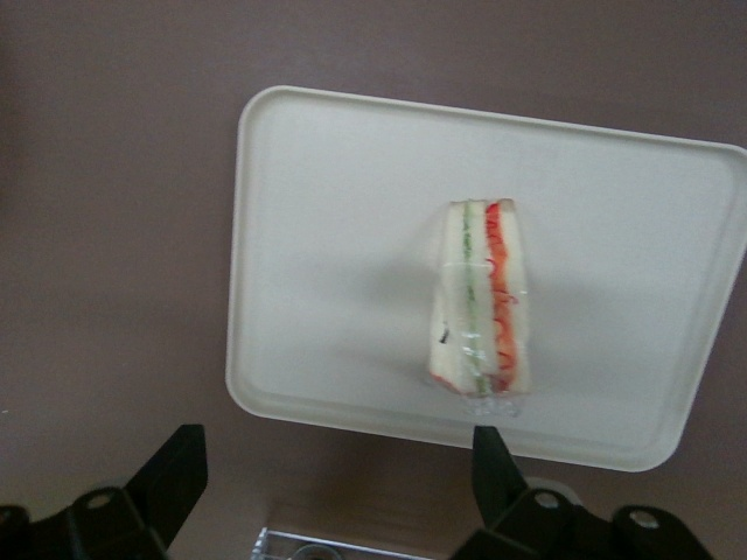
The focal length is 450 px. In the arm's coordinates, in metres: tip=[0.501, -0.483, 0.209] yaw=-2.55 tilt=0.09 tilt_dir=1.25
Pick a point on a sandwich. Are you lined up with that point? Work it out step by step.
Sandwich: at (480, 299)
Going straight down, the gripper lands at: (378, 295)
Error right in the image ≈ 0.070 m
Error up in the image ≈ 0.012 m
Image right, in the arm's axes = (cos(yaw), sin(yaw)) = (cos(-2.55), sin(-2.55)) = (-0.830, -0.558)
Image up, in the arm's axes = (-sin(yaw), cos(yaw)) = (0.558, -0.830)
Move = error right × image right + error up × image up = 0.070 × (-0.830, -0.558) + 0.012 × (0.558, -0.830) = (-0.051, -0.049) m
Goal = tip + move = (0.501, -0.483) + (-0.051, -0.049) = (0.450, -0.532) m
Distance to move = √((-0.051)² + (-0.049)²) = 0.071 m
Lined up (within 0.02 m)? 0.071 ≥ 0.02, so no
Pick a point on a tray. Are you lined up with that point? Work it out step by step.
Tray: at (326, 233)
Going straight down, the gripper lands at: (378, 295)
Error right in the image ≈ -0.041 m
Error up in the image ≈ 0.049 m
Image right, in the arm's axes = (cos(yaw), sin(yaw)) = (cos(-2.55), sin(-2.55)) = (-0.830, -0.558)
Image up, in the arm's axes = (-sin(yaw), cos(yaw)) = (0.558, -0.830)
Move = error right × image right + error up × image up = -0.041 × (-0.830, -0.558) + 0.049 × (0.558, -0.830) = (0.061, -0.018) m
Goal = tip + move = (0.501, -0.483) + (0.061, -0.018) = (0.562, -0.501) m
Distance to move = √(0.061² + (-0.018)²) = 0.064 m
Lined up (within 0.02 m)? 0.064 ≥ 0.02, so no
